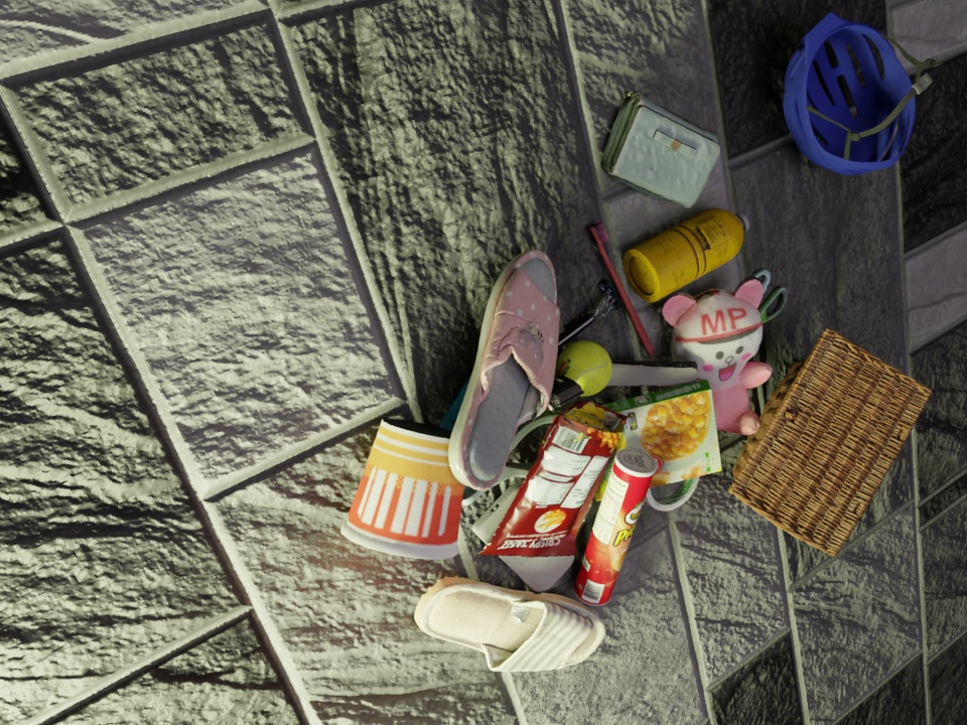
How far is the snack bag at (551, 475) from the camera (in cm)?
108.5
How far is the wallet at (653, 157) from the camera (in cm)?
107.0
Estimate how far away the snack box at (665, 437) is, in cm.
114.9
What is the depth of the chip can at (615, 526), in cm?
115.8
